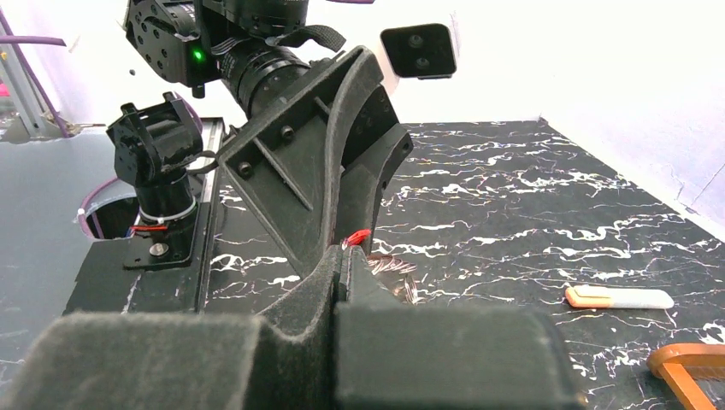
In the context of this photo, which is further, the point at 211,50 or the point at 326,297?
the point at 211,50

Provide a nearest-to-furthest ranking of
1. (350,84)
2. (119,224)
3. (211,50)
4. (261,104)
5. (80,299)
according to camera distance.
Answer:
(350,84)
(261,104)
(211,50)
(80,299)
(119,224)

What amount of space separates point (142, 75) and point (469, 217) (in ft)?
1.983

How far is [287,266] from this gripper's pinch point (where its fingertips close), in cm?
29.3

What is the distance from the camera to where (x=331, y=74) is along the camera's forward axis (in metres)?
0.195

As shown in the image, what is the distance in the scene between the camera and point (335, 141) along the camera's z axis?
0.187 m

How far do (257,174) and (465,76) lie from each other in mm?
707

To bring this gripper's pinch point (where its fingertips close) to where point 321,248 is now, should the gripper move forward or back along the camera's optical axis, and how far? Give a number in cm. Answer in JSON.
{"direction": "forward", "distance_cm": 2.4}

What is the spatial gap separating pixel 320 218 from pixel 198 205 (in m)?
0.367

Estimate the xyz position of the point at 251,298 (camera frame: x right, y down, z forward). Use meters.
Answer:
(-0.116, 0.093, 0.385)

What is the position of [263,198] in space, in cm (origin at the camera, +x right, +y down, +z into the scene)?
(-5.3, -0.5, 19.7)

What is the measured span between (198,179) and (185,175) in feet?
0.305

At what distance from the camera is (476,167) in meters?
0.655

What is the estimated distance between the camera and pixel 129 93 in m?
0.656

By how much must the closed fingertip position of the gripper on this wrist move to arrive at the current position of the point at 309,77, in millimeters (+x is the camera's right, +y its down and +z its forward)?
(-21, -90, 54)

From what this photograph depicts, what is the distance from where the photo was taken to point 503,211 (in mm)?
549

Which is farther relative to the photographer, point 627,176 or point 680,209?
point 627,176

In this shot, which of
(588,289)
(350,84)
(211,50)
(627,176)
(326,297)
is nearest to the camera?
(326,297)

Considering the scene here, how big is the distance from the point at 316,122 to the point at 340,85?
24mm

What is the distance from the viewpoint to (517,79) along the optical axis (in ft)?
2.731

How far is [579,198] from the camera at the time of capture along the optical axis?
0.596 meters

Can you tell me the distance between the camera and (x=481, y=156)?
27.17 inches

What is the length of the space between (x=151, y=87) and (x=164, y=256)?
1.299ft

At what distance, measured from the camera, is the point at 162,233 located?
443mm

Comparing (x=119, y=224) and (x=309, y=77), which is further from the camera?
(x=119, y=224)

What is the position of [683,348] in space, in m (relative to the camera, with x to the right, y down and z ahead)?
(0.282, 0.123, 0.323)

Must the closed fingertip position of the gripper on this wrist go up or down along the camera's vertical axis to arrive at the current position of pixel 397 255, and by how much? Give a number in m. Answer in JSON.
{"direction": "down", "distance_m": 0.040}
